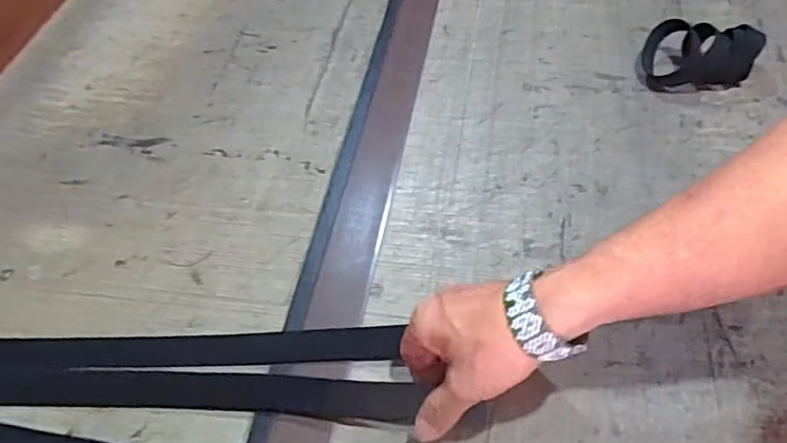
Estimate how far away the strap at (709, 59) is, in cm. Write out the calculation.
Opposite edges: (638, 55), (760, 55)
Real span ≈ 12.8 cm
Span in pixels = 760 − 638 = 122 px
Focal length ≈ 600 px
Depth = focal length × real span / span in pixels = 600 × 12.8 / 122 = 63.0 cm
